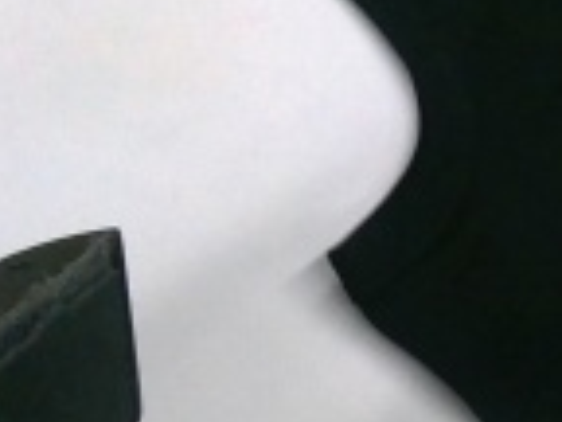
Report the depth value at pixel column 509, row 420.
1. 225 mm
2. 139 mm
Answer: 1.
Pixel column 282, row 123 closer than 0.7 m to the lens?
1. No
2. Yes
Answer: 2.
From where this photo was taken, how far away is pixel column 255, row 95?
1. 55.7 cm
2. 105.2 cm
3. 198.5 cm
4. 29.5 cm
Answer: 4.
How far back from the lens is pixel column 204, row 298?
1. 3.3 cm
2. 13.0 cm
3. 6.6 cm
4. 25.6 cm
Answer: 4.
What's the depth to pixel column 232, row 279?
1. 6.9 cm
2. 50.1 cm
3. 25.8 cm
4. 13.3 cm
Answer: 3.
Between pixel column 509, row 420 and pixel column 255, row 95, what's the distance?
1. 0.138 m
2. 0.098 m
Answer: 1.
